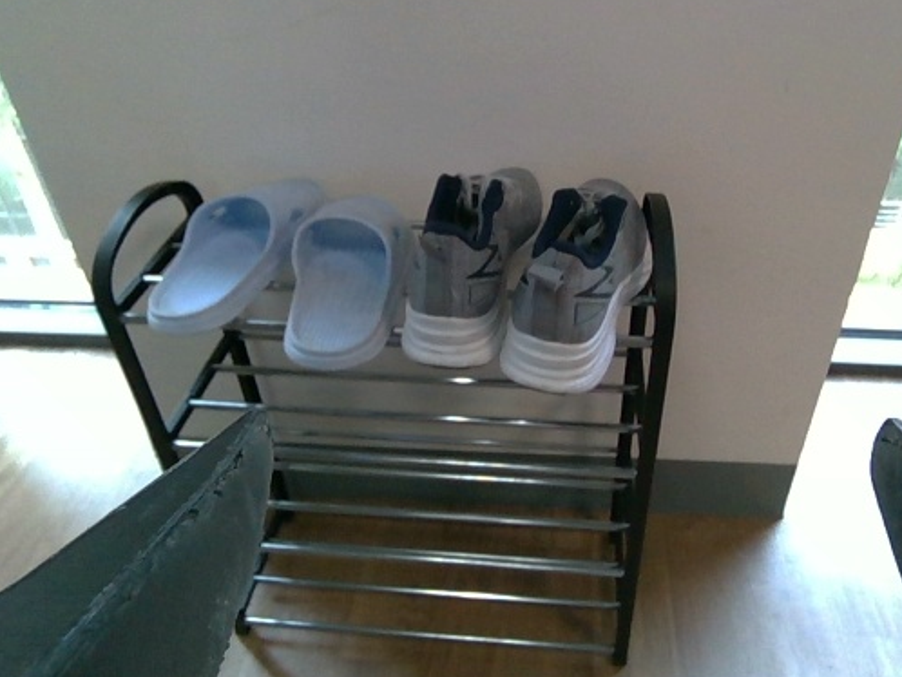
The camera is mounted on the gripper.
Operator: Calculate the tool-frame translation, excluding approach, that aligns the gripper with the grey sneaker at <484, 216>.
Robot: left 1.2 in, down 5.9 in
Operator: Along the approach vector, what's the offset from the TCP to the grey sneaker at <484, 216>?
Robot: 15.3 in
